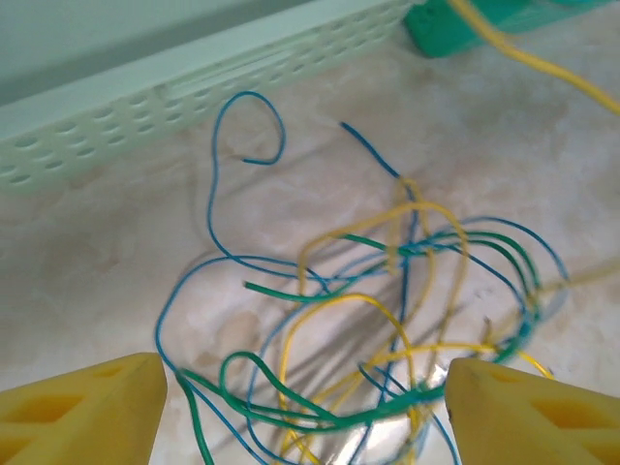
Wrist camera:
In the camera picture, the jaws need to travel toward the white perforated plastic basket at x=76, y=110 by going up.
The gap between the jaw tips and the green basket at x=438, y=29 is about 23.2 centimeters.
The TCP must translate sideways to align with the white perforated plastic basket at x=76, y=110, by 7.6 centimeters to the left.
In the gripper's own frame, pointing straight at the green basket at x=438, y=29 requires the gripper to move up.
